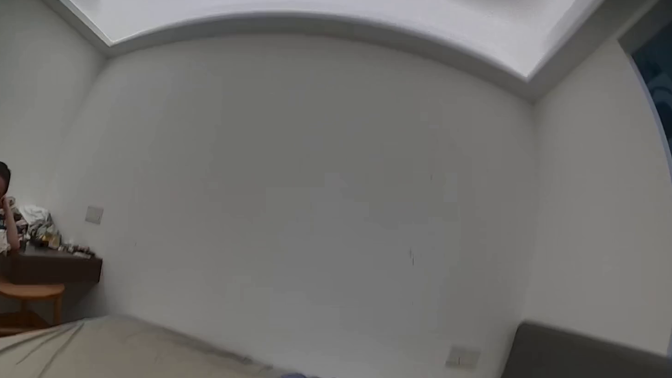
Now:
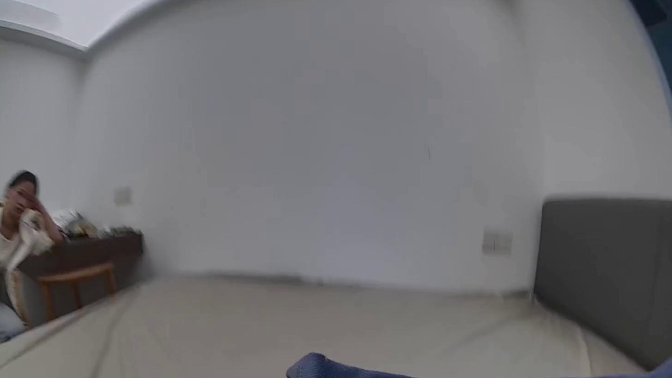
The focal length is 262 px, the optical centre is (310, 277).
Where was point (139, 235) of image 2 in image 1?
[99, 261]
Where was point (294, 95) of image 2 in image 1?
[288, 162]
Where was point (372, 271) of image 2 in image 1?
[325, 368]
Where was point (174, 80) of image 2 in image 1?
[175, 108]
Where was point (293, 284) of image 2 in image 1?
[240, 365]
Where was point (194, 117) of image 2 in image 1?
[182, 155]
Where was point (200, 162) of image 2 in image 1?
[175, 207]
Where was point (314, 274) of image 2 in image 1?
[265, 358]
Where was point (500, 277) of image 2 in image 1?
out of view
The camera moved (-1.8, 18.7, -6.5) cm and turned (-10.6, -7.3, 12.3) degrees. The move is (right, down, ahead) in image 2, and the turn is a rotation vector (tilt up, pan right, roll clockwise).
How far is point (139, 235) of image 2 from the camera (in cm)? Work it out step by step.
In image 1: (99, 261)
Lens distortion: too large to triangulate
Estimated depth ≈ 140.9 cm
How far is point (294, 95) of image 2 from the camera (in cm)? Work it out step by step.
In image 1: (288, 162)
Lens distortion: too large to triangulate
Estimated depth ≈ 109.7 cm
